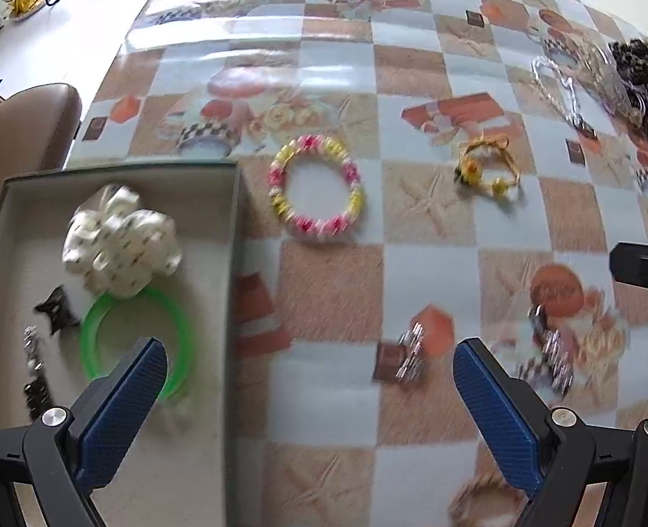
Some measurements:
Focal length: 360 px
the white scrunchie at 121,239 to the black clip at 56,310 straight line - 3.3 inches
point 159,268 to point 198,257 straight line - 1.4 inches
point 397,455 to point 67,355 straight line - 8.9 inches
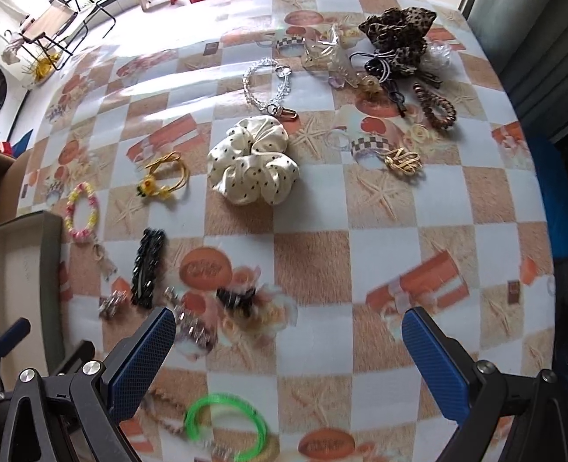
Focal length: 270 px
the leopard scrunchie at 400,37 to the cream dotted scrunchie at 253,167 straight line - 9.5 inches
point 263,336 to point 371,40 straight line - 14.0 inches
point 298,442 to point 378,43 straight line - 17.5 inches
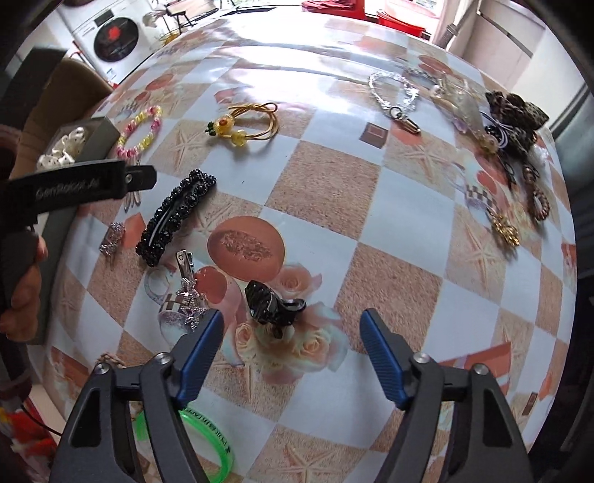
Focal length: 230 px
the silver star clip at 187,293 to the rhinestone clip at 110,237 straight line - 4.1 inches
point 448,333 to point 372,256 straight line - 3.0 inches
point 387,105 to the black beaded barrette at 175,219 straight line - 8.2 inches
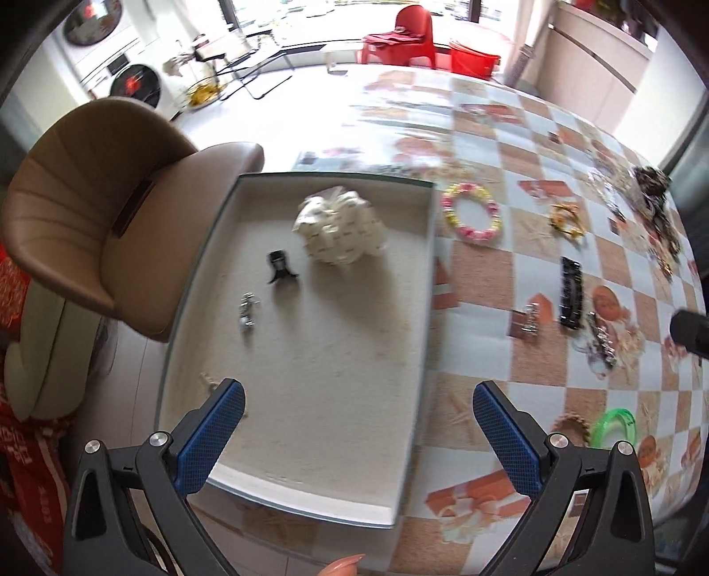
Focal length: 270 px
the silver charm at 246,310 to the white scrunchie at 341,231 straight line - 4.3 inches
point 399,431 to point 248,112 straight line - 73.4 inches
point 278,270 to point 446,432 straight line - 7.7 inches
